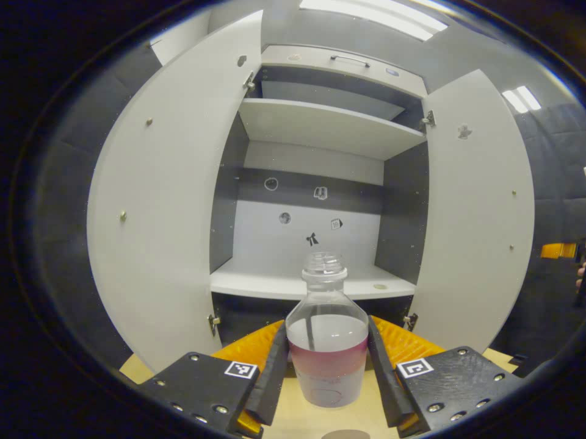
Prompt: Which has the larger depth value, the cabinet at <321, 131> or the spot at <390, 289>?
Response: The cabinet at <321, 131>.

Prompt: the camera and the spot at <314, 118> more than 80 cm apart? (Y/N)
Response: N.

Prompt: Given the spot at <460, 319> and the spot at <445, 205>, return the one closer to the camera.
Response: The spot at <460, 319> is the nearer one.

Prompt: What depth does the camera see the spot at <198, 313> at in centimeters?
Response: The camera is 28.7 cm from the spot at <198, 313>.

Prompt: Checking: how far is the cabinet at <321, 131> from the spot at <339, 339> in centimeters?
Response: roughly 55.5 cm

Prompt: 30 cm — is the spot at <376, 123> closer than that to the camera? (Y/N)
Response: N.

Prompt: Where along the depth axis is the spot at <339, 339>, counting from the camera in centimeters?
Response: It's 10.0 cm away.

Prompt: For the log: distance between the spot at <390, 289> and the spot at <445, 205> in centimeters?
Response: That's roughly 25.9 cm.

